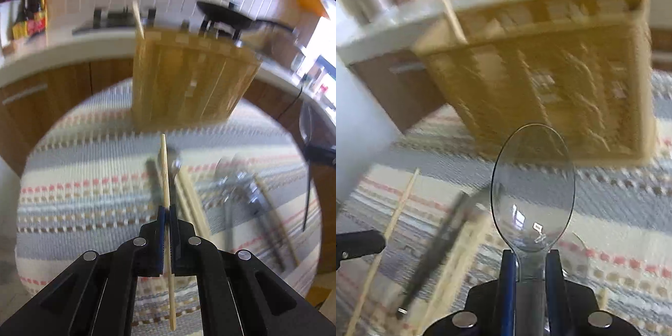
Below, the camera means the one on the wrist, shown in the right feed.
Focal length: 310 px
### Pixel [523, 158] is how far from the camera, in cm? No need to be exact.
Roughly 14 centimeters

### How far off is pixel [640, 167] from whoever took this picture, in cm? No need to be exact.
Roughly 26 centimeters

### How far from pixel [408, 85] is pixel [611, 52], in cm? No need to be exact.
Roughly 53 centimeters

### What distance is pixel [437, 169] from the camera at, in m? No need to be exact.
Roughly 0.36 meters

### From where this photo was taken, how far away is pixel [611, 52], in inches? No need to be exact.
Roughly 7 inches

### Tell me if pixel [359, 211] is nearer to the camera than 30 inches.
Yes

